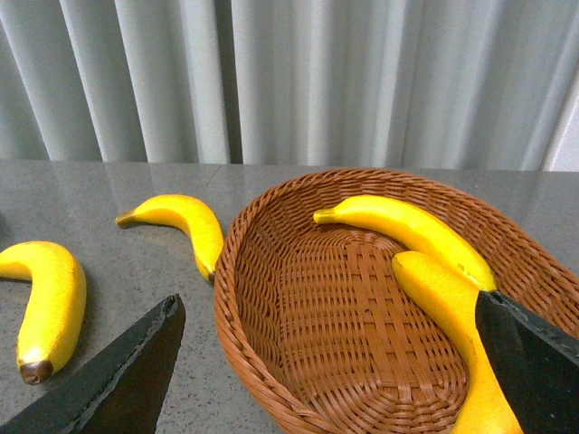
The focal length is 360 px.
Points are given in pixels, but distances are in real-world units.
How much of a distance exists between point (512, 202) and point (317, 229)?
1.000ft

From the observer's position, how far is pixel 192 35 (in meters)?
0.550

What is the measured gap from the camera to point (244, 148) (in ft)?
2.074

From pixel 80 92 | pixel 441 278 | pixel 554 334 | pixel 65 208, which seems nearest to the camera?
pixel 554 334

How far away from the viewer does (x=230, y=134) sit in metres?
0.629

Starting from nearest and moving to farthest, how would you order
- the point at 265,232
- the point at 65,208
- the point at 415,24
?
the point at 265,232
the point at 65,208
the point at 415,24

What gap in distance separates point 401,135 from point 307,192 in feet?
1.005

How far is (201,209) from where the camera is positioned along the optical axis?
410 millimetres

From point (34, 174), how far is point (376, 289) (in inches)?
23.16

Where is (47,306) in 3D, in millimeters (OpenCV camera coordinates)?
(-187, 65, 275)

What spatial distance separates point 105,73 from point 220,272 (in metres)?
0.495

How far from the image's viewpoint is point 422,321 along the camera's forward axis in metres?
0.295

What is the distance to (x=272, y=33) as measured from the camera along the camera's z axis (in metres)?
0.559

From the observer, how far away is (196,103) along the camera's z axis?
0.611m

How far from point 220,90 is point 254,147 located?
4.32 inches

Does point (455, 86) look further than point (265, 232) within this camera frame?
Yes

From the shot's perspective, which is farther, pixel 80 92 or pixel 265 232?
pixel 80 92

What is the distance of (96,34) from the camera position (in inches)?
22.00

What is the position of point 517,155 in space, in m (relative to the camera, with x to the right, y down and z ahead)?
(0.400, -0.115, 0.628)

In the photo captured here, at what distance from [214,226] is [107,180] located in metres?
0.293

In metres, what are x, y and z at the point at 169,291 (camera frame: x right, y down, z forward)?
(-0.115, 0.067, 0.342)

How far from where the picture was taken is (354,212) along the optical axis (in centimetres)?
39.7

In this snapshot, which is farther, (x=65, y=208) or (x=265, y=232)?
(x=65, y=208)
